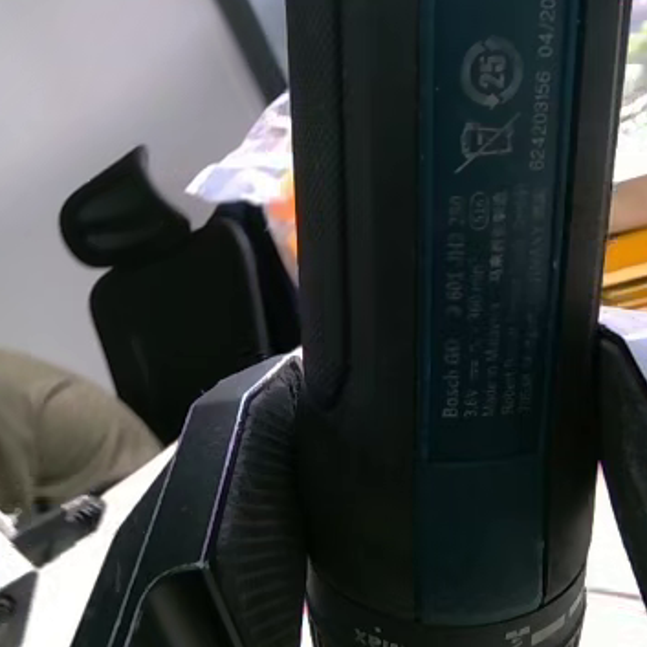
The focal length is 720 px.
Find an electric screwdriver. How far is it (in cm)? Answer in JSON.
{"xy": [459, 15], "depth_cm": 6.2}
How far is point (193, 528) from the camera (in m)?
0.063
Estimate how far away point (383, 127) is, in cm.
6.5
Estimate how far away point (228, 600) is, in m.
0.061
